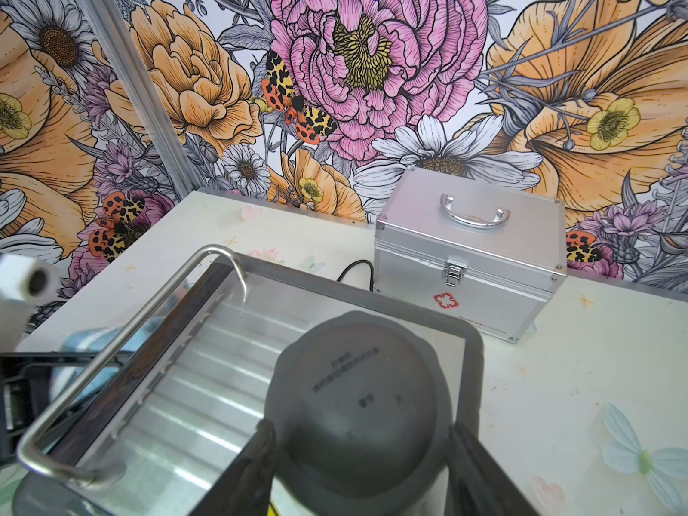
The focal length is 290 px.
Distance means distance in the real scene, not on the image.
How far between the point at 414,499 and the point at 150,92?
2.681 feet

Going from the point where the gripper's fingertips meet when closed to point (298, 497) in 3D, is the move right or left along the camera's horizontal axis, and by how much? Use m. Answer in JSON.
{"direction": "left", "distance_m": 0.020}

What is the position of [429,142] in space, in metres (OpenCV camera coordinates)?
(0.156, -0.194, 0.522)

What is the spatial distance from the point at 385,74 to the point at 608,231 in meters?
0.47

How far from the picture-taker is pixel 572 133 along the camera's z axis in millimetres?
430

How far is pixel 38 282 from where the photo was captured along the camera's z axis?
0.26 metres

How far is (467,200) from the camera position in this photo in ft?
1.45

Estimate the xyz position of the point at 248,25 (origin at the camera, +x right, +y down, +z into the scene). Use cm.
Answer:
(-15.7, -35.9, 50.7)

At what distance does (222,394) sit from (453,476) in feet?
0.43

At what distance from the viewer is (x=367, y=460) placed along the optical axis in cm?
8.3

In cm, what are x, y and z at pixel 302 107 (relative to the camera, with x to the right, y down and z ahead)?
(-7.6, -26.3, 56.3)

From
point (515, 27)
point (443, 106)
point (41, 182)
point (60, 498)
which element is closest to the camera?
point (60, 498)

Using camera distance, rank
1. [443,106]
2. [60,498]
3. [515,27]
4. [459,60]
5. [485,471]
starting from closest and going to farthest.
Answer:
1. [485,471]
2. [60,498]
3. [515,27]
4. [459,60]
5. [443,106]

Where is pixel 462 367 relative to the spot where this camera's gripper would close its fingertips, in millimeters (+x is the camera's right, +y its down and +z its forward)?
(62, 5, 67)

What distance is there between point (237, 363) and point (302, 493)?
103 millimetres

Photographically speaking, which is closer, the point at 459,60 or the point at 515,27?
the point at 515,27

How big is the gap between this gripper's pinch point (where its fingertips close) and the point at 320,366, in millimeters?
26

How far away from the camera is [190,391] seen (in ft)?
0.55

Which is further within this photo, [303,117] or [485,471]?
[303,117]

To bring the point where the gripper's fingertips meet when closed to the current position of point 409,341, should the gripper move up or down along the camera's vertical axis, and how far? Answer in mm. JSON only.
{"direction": "up", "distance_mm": 23}

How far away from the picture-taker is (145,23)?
569 millimetres

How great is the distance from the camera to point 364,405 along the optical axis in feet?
0.30

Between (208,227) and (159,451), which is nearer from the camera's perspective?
(159,451)

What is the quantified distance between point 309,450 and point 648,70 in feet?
1.84

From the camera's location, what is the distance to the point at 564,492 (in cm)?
32.4

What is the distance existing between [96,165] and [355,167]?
508mm

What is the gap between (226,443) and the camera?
148mm
